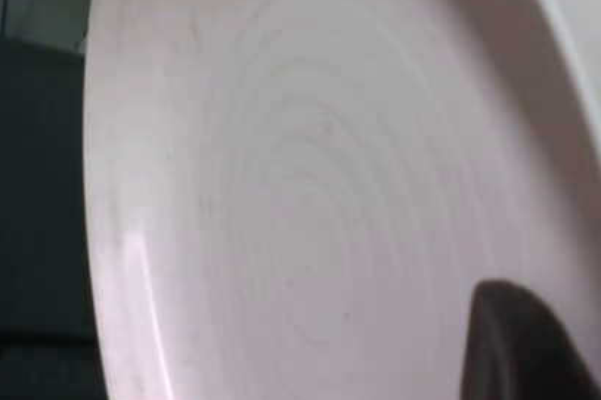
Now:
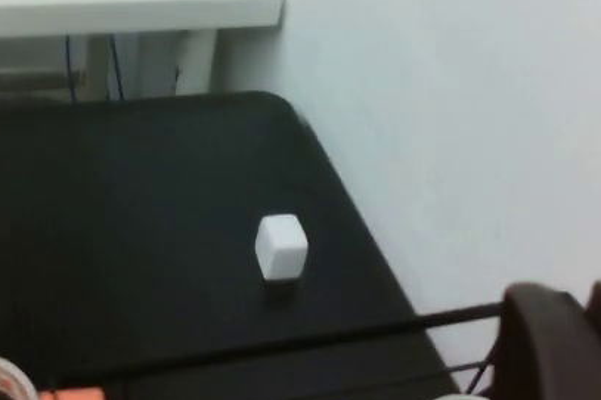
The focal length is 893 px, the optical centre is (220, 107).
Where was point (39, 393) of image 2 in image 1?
out of view
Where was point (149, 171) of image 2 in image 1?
[43, 122]
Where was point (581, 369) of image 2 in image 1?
on the gripper
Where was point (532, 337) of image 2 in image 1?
on the gripper
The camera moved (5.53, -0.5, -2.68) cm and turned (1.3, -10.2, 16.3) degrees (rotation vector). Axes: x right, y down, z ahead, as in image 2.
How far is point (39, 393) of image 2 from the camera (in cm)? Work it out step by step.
Match in image 1: out of view, so can't triangulate
Depth ≈ 55.7 cm
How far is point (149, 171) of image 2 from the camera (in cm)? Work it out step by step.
Match in image 1: (43, 122)
Lens distortion: small
Without the rotation = (43, 122) rotated by (-1.3, 10.2, -16.3) degrees = (216, 168)
Shift in x = 216 - 149 = 67 px
Pixels from centre = 216 - 220 = -4 px
Depth = (focal length × move right - pixels from centre × move ahead) / shift = (893 × 5.53 - (-4) × (-2.68)) / 67 = (4938.29 - 10.72) / 67 = 4927.57 / 67 = 73.5 cm
